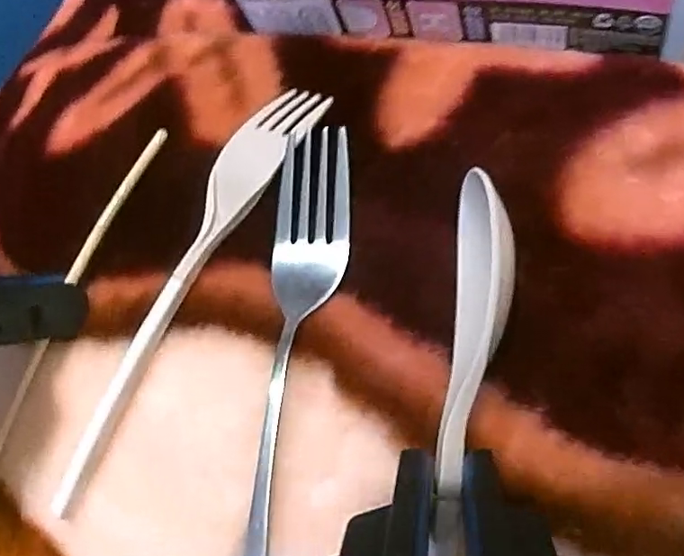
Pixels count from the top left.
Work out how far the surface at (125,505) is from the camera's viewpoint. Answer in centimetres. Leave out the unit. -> 15.1
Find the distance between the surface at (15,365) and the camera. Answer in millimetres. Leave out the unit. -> 194
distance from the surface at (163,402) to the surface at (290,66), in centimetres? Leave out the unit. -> 13.0
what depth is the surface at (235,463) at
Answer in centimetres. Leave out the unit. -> 14.4
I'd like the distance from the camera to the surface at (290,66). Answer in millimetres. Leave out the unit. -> 204
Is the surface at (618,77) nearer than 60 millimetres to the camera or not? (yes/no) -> no
